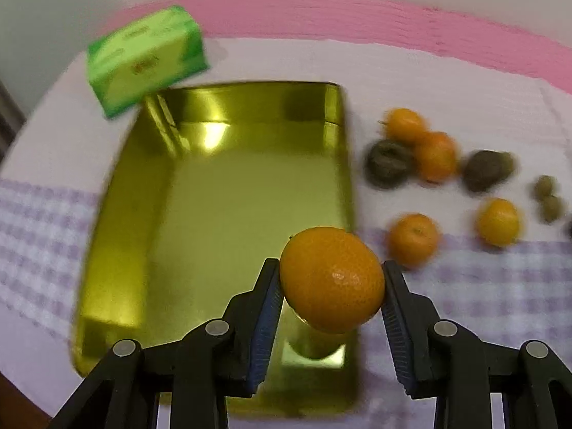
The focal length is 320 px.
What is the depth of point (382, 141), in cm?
25.1
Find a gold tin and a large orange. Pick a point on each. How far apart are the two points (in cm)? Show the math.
Gold tin: pixel (133, 249), depth ≈ 20.8 cm
Large orange: pixel (332, 280), depth ≈ 9.6 cm
Offset in the image plane ≈ 15.4 cm
Depth offset = 20.8 - 9.6 = 11.2 cm
Distance = √(offset in the image plane² + depth offset²) = √(15.4² + 11.2²) = 19.0 cm
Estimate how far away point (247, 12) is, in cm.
40.1
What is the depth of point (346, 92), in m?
0.31
